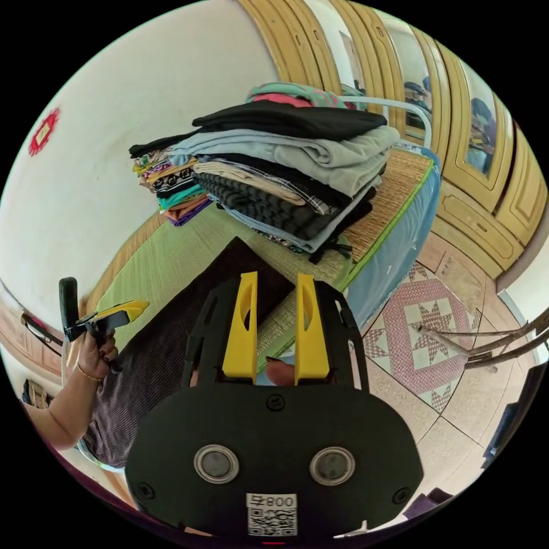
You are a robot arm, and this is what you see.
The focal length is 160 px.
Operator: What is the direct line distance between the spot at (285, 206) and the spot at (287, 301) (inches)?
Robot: Roughly 8.7 in.
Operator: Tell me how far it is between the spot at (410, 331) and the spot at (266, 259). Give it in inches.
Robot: About 46.0 in.
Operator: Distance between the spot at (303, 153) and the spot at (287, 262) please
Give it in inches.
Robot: Somewhere around 11.5 in.
